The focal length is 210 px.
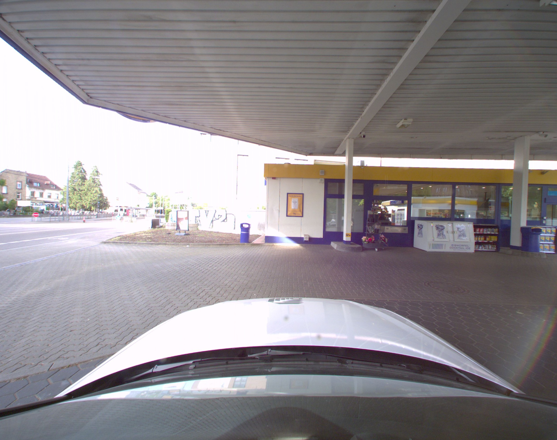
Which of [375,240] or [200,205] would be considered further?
[200,205]

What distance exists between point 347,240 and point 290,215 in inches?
104

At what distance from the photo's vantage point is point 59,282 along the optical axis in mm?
4954

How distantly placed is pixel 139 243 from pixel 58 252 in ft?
9.40

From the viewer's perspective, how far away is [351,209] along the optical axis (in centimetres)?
936

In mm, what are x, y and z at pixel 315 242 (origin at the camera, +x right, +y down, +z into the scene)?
(1490, 1061, 9380)

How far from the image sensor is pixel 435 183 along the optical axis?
9.16 meters

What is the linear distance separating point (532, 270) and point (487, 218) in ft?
12.7

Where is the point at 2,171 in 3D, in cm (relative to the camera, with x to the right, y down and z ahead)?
(-7572, -1262, 5647)

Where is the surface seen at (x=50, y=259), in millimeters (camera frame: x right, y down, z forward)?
(-8334, 1430, 7485)

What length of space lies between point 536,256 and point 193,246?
1344cm

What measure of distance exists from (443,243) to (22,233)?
1020 inches

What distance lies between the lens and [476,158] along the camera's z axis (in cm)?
1056

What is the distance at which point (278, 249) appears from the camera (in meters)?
8.31

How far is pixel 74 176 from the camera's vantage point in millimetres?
62553

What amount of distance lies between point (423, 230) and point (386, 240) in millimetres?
1422

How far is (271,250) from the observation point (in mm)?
8089

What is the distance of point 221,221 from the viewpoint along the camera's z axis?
54.6 feet

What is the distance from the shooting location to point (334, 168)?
9221 millimetres

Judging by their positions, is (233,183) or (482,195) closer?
(482,195)

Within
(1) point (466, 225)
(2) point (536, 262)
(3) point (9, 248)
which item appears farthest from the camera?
(3) point (9, 248)

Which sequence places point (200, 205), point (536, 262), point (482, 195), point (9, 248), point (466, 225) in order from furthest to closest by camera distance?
point (200, 205)
point (482, 195)
point (9, 248)
point (466, 225)
point (536, 262)

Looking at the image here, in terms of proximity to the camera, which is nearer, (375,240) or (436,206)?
(375,240)
